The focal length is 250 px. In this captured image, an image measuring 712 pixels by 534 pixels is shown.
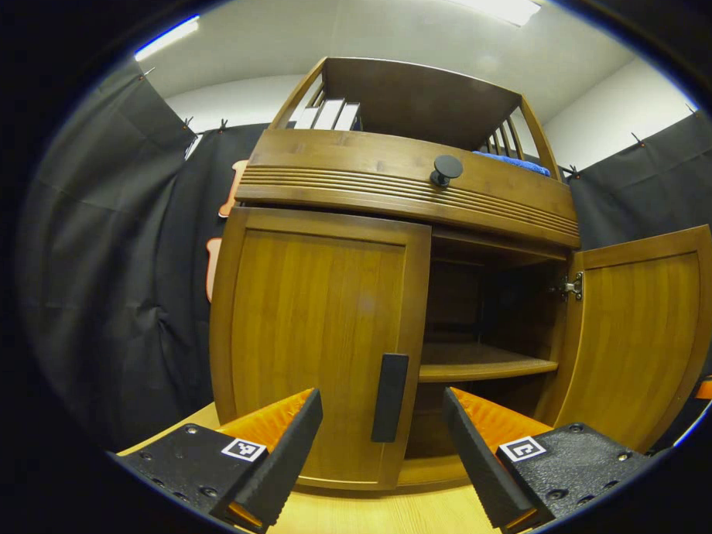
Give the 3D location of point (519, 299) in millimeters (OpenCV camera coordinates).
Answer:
(353, 79, 449)

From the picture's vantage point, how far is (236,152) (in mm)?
967

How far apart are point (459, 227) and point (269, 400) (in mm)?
385

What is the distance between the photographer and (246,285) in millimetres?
301

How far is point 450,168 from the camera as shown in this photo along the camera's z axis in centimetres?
27.9

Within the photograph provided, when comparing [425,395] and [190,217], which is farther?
[190,217]

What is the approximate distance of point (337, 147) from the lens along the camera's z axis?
1.067 feet

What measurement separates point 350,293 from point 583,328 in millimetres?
359

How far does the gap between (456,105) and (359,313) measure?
77.8 cm

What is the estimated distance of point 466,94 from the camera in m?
0.53

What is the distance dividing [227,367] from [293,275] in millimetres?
179

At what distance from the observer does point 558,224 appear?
0.30 meters

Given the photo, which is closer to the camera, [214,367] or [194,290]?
[214,367]

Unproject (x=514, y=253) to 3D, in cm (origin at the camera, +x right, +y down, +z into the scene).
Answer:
(25.3, -2.6, 34.0)

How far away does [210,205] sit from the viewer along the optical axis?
0.92m

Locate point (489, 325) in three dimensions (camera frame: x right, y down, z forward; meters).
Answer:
(0.344, 0.174, 0.561)

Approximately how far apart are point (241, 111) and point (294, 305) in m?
1.60

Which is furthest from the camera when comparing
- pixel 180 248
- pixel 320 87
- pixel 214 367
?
pixel 180 248

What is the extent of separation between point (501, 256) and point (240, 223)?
43.1cm

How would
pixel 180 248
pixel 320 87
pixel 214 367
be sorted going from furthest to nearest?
pixel 180 248, pixel 320 87, pixel 214 367

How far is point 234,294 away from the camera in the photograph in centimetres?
29.9

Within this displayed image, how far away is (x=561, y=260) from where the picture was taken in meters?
0.31

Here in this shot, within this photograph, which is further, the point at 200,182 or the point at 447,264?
the point at 200,182
